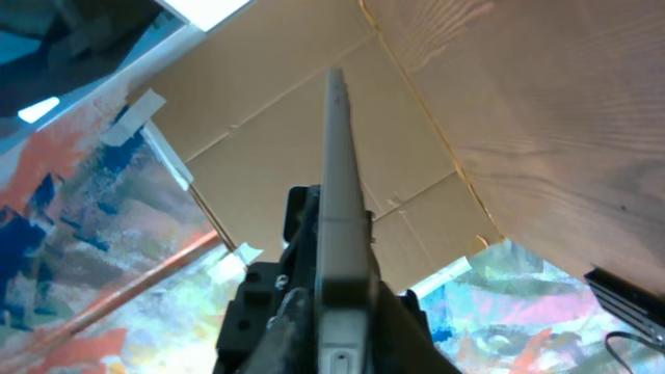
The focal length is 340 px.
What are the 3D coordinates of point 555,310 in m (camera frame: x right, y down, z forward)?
(0.602, 0.331, 0.889)

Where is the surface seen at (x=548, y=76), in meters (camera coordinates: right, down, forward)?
(0.217, -0.109, 0.332)

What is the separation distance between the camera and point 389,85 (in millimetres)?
750

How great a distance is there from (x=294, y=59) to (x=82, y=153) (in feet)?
1.885

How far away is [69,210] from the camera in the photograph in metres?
0.870

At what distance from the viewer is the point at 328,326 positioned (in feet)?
0.221

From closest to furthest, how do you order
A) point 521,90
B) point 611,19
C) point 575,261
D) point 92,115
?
point 611,19 → point 521,90 → point 575,261 → point 92,115

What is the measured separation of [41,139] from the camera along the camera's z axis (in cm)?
83.2

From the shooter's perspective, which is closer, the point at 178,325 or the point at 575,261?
the point at 575,261

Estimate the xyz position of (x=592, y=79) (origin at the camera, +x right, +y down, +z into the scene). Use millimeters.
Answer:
(223, -90, 283)

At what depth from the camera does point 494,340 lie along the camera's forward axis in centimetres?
91.2

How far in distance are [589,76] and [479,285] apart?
0.723 m

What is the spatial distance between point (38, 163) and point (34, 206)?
4.79 inches

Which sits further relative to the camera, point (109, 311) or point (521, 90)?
point (109, 311)

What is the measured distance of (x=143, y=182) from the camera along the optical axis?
823 mm

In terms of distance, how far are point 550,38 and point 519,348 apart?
2.954ft

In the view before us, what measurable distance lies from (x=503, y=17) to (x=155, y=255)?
2.896ft

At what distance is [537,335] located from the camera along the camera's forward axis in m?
0.906

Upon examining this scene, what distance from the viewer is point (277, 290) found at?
0.538 feet

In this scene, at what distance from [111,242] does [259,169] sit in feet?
1.493

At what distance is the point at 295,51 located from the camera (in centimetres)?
73.0

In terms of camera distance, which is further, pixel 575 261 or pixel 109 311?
pixel 109 311

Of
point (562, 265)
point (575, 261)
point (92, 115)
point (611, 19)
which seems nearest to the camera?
point (611, 19)
